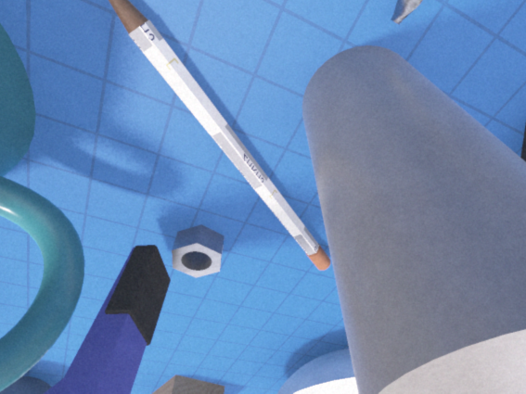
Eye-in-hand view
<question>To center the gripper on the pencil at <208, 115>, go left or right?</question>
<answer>It's left for the pencil at <208, 115>.</answer>
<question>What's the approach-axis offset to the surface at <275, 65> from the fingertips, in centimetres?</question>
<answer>Around 1.6 centimetres forward.</answer>
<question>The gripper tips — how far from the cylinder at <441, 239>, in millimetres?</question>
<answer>Distance is 95 millimetres.</answer>
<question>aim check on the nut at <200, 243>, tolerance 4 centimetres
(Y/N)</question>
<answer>Y</answer>
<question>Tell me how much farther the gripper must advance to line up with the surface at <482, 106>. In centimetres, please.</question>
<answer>About 1.7 centimetres.</answer>
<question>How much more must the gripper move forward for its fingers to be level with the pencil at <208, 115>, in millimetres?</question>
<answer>8 millimetres in the pointing direction.</answer>
